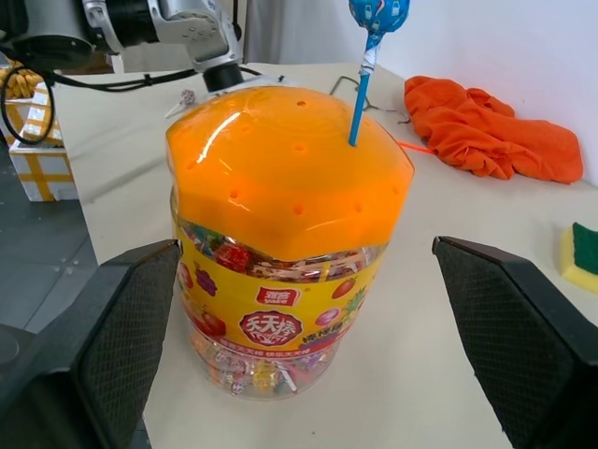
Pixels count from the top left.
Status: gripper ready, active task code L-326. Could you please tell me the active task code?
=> The active task code is L-326.
Which has the larger depth value, the spot at (389, 114) or the spot at (190, 189)?
=> The spot at (389, 114).
what is distance of the jar at pixel (281, 253) to the camera
A rough figure will do.
=> 7 inches.
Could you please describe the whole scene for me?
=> A large clear jar of sweets with an orange lid and a colourful label stands on a pale table, with a blue-wrapped lollipop sticking up from its lid. Behind it are part of a robot arm, a crumpled orange cloth and a yellow and green sponge. Two dark gripper fingers reach in from the left and right edges, and taped white boxes can be seen in the background.
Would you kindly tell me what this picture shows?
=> It shows a gripper's view of a big candy jar with an orange lid and a lollipop standing in it, on a light-coloured table.
Is the spot at (552, 383) nearer than 1 inch to the camera or not?
=> No.
